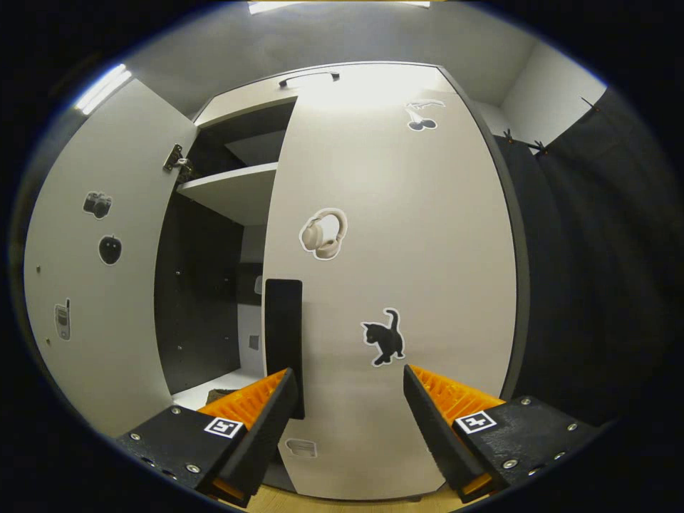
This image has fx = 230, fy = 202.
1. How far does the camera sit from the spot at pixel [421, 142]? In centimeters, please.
About 23.4 centimeters
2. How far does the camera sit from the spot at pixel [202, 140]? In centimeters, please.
About 36.3 centimeters
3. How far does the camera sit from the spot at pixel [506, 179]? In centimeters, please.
About 20.5 centimeters
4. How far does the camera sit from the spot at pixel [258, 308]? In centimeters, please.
About 56.7 centimeters
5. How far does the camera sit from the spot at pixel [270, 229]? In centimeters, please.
About 24.1 centimeters
